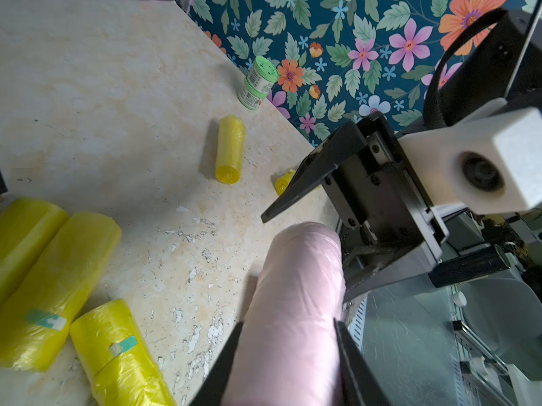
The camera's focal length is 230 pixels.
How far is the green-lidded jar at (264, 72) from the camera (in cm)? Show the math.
Real span ≈ 7.8 cm
Edge pixels: (254, 88), (271, 62)
Apparent span = √((271 - 254)² + (88 - 62)²) = 31 px
Depth = focal length · real span / apparent span = 230 · 7.8 / 31 = 57.9 cm
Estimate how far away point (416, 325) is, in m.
0.606
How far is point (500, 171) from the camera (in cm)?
8.1
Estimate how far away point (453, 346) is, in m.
0.666
